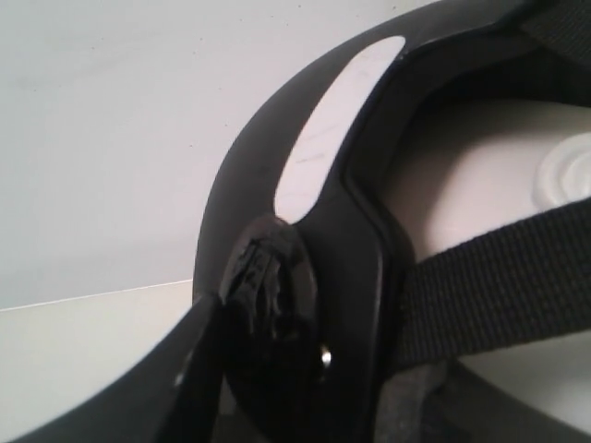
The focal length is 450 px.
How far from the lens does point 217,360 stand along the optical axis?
9.9 cm

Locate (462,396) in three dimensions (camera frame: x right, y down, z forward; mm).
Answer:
(26, 30, 71)

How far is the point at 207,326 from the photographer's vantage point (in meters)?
0.095

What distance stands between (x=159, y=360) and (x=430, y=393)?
4.7cm

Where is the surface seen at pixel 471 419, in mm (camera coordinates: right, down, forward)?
(25, 30, 64)

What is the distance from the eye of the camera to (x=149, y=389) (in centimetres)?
7.3

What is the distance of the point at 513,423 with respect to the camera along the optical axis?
63mm

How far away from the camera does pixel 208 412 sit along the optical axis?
9.3 cm

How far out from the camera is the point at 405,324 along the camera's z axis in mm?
83

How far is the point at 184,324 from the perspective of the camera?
3.79 inches

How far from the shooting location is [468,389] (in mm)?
73

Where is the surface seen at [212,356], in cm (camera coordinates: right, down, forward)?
(-1.7, 3.2, 9.5)

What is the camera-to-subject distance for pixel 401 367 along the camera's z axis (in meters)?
0.081

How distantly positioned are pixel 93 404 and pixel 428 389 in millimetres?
52
